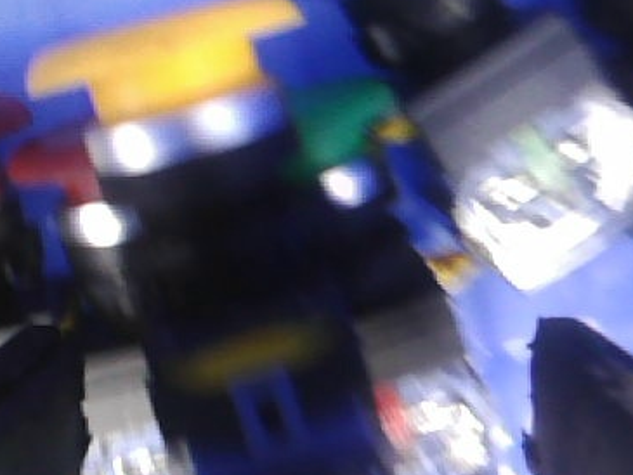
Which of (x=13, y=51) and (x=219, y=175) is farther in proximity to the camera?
(x=13, y=51)

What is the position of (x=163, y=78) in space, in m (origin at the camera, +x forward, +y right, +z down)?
(0.112, -0.020, -0.021)

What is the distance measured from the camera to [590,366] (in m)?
0.101

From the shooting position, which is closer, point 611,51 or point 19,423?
point 19,423

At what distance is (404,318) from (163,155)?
0.170 feet

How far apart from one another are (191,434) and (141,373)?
0.028 m

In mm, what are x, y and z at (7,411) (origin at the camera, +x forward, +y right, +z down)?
(89, -32, 18)

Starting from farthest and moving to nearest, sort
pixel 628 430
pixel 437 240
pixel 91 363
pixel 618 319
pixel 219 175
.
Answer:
pixel 618 319 > pixel 437 240 > pixel 91 363 > pixel 219 175 > pixel 628 430

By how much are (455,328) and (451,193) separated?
23mm

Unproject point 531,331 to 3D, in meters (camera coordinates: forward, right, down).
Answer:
(0.204, 0.050, 0.022)

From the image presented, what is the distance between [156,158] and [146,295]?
0.078 feet

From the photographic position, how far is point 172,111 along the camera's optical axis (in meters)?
0.113

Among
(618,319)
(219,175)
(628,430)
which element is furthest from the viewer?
(618,319)

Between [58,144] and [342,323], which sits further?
[58,144]

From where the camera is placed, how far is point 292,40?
6.63 inches

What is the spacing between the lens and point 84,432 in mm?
115

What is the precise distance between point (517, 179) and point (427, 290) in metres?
0.024

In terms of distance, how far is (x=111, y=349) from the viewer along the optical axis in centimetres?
14.5

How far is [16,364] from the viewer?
3.77 inches

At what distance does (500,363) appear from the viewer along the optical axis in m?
0.204

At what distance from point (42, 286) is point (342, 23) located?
7.7cm

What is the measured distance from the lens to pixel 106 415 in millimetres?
146

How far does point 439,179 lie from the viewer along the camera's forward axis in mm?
151
